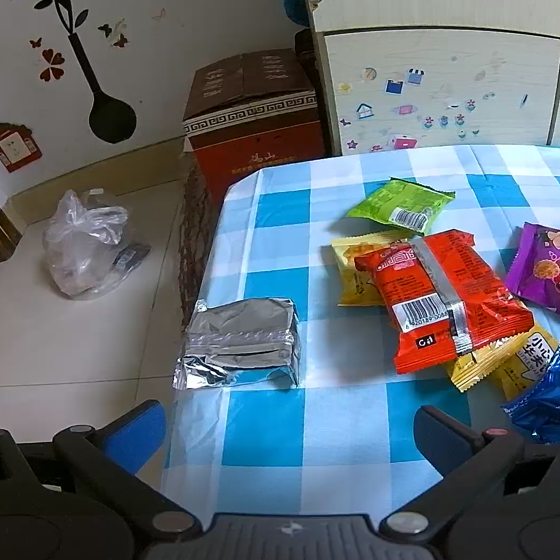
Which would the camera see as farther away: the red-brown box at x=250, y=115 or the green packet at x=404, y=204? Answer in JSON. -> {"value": "red-brown box"}
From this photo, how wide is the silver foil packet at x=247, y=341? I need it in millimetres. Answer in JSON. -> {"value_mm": 81}
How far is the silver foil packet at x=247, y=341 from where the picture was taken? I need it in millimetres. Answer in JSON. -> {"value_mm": 268}
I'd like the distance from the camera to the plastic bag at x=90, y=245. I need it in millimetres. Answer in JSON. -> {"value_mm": 690}
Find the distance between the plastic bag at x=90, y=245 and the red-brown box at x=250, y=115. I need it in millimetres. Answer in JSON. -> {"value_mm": 394}
